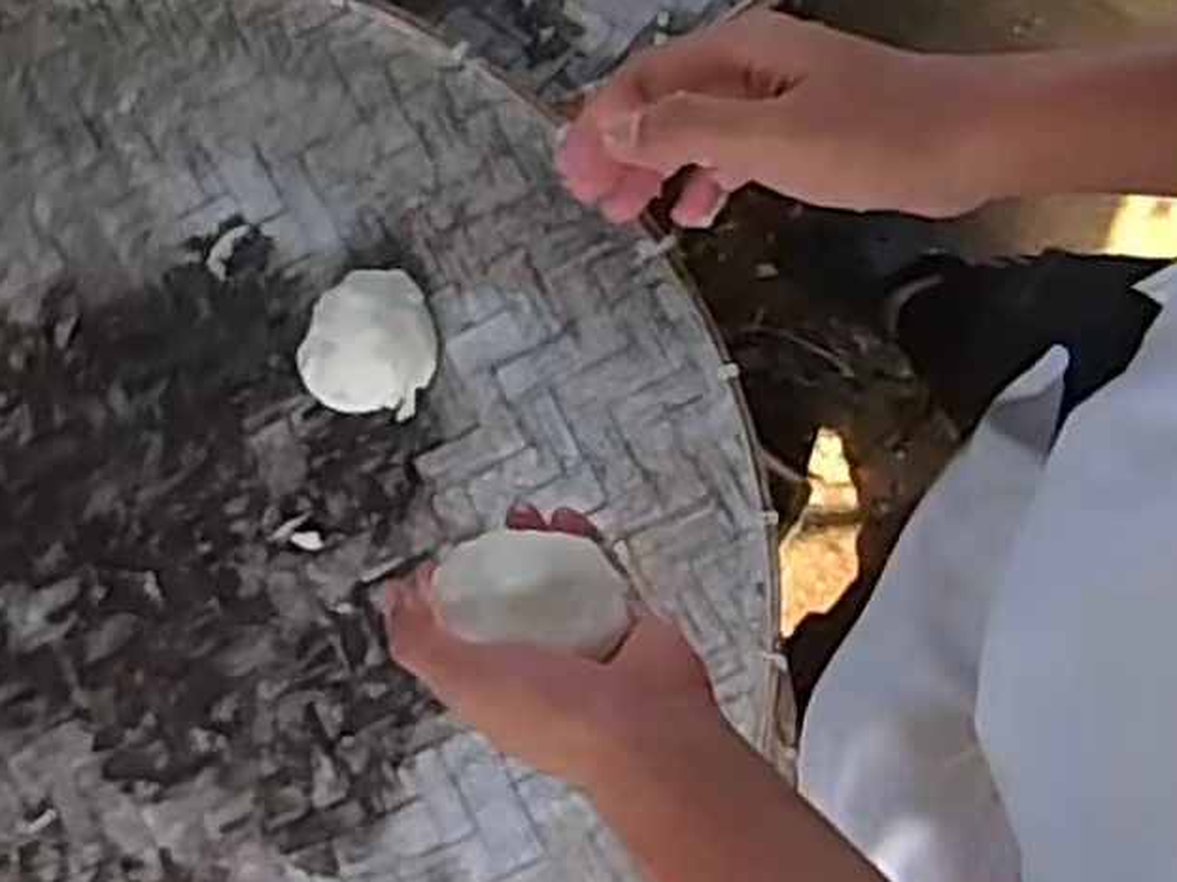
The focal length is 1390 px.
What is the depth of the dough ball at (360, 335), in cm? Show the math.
Opposite edges: (368, 268), (368, 416)
Physical size ≈ 8.1 cm
Size in the image = 416 - 268 = 148 px
Distance from the camera = focal length · physical size / size in the image = 1390 · 8.1 / 148 = 76.1 cm
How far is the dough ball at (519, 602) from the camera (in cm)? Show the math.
Opposite edges: (429, 576), (635, 601)
Physical size ≈ 8.4 cm
Size in the image = √((635 - 429)² + (601 - 576)²) = 208 px
Distance from the camera = focal length · physical size / size in the image = 1390 · 8.4 / 208 = 56.1 cm
